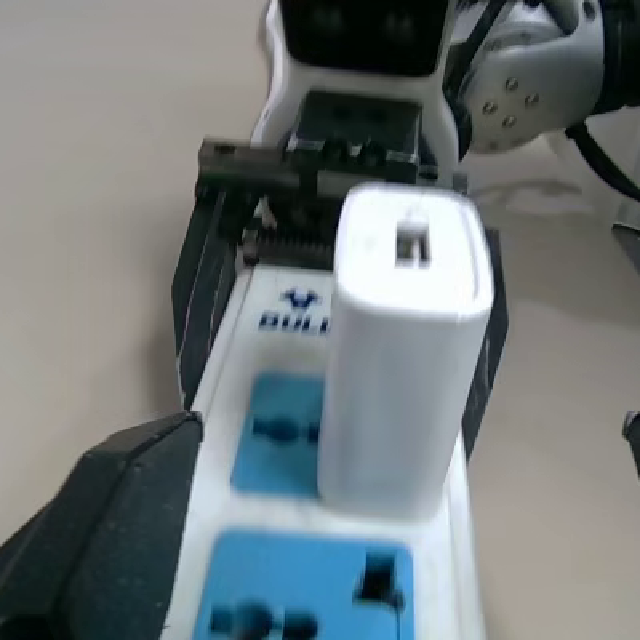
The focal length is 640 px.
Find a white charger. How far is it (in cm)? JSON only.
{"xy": [404, 344], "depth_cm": 9.4}
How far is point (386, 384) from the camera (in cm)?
9.8
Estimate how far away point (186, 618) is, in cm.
10.1
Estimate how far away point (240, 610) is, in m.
0.10
